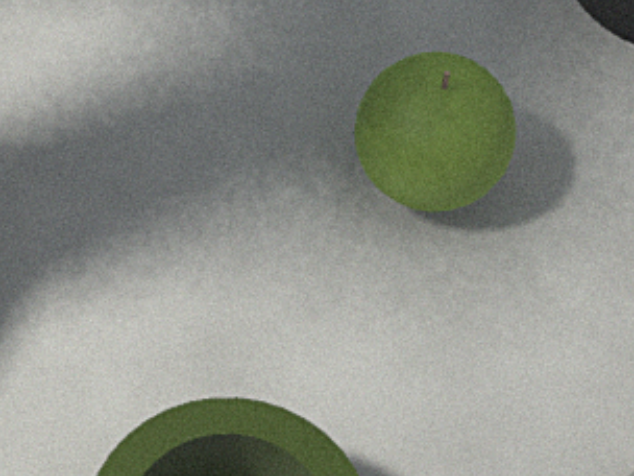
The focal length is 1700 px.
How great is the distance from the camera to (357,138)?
72.8 cm

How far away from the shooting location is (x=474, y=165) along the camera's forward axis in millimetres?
711

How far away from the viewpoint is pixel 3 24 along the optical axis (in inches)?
31.27

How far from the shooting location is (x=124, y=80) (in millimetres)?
781

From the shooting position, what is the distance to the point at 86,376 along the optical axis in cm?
70.1

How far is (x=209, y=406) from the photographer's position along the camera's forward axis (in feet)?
2.117

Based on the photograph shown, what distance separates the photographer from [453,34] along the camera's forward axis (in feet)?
2.645
